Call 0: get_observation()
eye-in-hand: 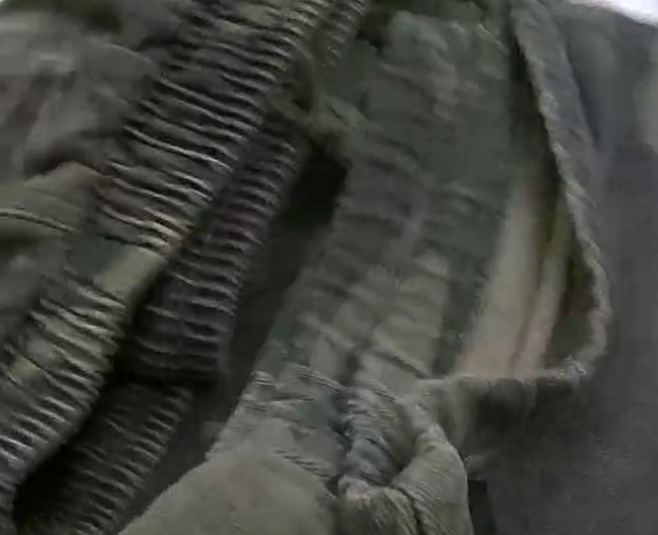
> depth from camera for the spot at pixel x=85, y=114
7.0 inches or so.
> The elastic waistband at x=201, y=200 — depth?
The camera is 6.5 inches from the elastic waistband at x=201, y=200.
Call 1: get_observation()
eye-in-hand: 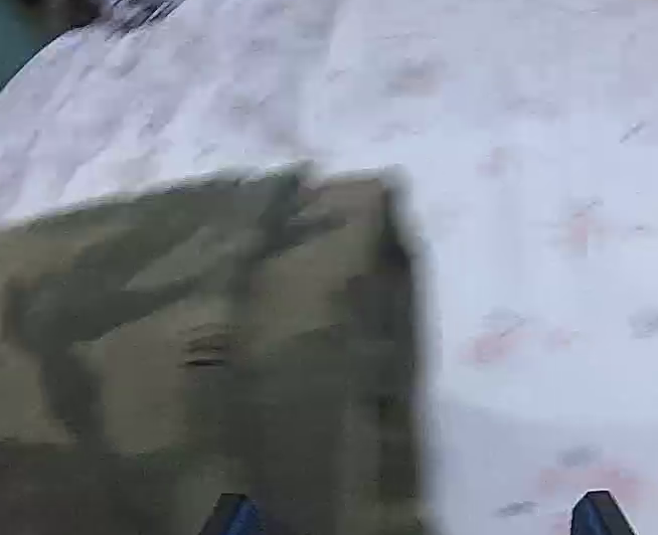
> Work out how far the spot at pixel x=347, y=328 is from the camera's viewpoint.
I'd estimate 5.2 inches.
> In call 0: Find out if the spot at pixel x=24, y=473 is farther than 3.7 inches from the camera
yes
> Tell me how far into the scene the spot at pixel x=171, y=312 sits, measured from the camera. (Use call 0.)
Roughly 6.2 inches.
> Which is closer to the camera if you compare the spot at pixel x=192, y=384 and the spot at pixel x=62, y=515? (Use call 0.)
That would be the spot at pixel x=62, y=515.
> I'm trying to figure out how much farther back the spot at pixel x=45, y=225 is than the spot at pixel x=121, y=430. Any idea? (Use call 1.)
2.0 inches more distance.
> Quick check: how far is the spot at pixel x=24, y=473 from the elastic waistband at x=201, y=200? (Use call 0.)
3.3 inches or so.
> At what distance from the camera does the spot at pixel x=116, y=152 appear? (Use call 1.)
Somewhere near 20.3 inches.
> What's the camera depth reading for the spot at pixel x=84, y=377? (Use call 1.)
Somewhere near 5.6 inches.
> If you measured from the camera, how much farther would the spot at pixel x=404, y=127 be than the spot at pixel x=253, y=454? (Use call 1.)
The spot at pixel x=404, y=127 sits 12.0 inches further back.
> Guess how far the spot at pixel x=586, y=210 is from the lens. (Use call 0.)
It's 6.3 inches away.
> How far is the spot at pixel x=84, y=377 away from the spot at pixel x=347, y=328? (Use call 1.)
Approximately 2.6 inches.
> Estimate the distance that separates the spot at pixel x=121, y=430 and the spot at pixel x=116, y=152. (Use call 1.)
Somewhere around 16.9 inches.
